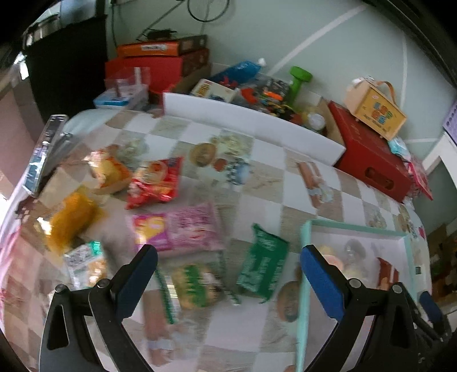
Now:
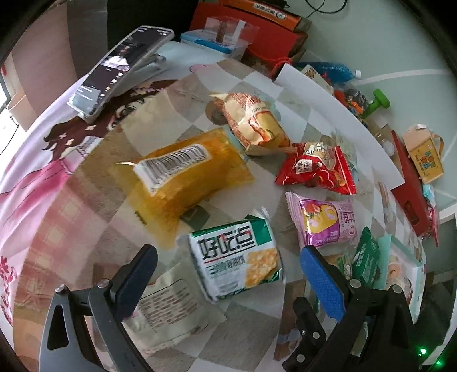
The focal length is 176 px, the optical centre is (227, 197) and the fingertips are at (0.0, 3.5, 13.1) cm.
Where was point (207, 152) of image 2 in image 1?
[64, 204]
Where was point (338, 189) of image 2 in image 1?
[162, 198]
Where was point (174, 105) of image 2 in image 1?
[69, 174]
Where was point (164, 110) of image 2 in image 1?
[63, 180]
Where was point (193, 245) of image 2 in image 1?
[66, 260]
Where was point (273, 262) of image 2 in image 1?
[102, 268]
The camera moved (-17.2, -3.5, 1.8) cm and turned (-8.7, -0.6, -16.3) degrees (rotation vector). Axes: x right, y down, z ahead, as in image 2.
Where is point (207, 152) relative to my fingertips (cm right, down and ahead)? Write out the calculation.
Same point in image 1: (64, 204)
Lens distortion: too large to triangulate
Estimated depth ≈ 12.2 cm
Right of the camera = (x − centre x) × depth / focal length = (207 − 227) × 12.2 / 176 = -1.4 cm
Down from the camera = (y − centre y) × depth / focal length = (152 − 197) × 12.2 / 176 = -3.1 cm
Offset = (right, down, depth) − fingertips = (-1.4, -3.1, 12.2) − (0.0, 3.5, 13.1) = (-1.4, -6.6, -0.9) cm
Is that point where the fingertips would close? no
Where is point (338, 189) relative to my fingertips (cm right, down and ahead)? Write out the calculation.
Same point in image 1: (162, 198)
Lens distortion: too large to triangulate
Estimated depth ≈ 15.4 cm
Right of the camera ≈ 11.3 cm
Down from the camera ≈ -0.7 cm
Offset = (right, down, depth) − fingertips = (11.3, -0.7, 15.4) − (0.0, 3.5, 13.1) = (11.3, -4.2, 2.3) cm
Is that point where the fingertips would close? no
